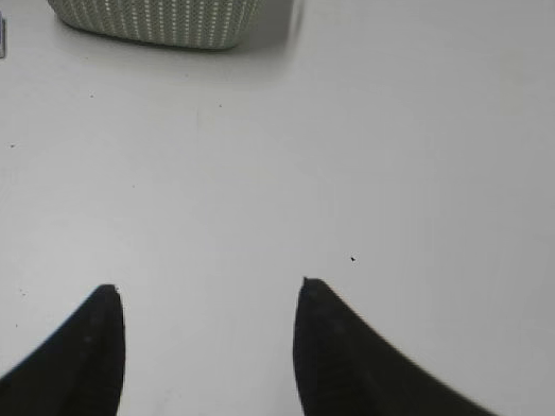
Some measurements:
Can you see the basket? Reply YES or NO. YES
